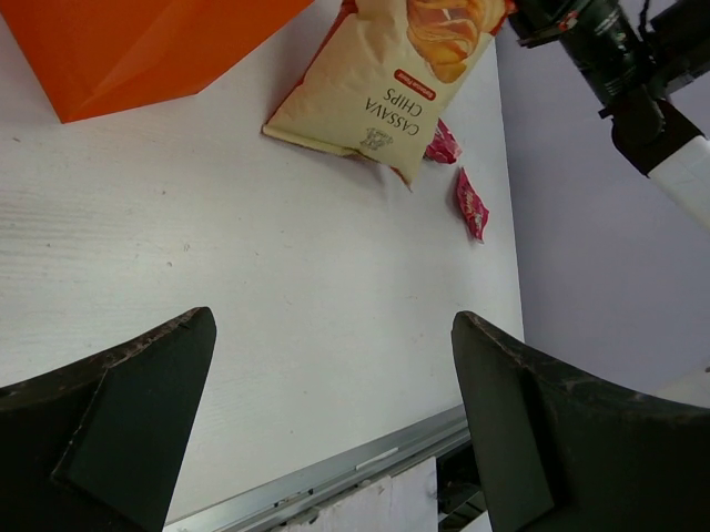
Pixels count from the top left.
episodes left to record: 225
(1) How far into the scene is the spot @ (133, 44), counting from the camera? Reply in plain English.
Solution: The spot @ (133, 44) sits about 21.3 centimeters away.
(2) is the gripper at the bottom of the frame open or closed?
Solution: open
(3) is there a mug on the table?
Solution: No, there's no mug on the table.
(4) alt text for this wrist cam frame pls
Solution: A bag of cassava chips and small red wrappers on a white table, with dark gripper fingers in the foreground.
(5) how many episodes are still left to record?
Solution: 225 episodes
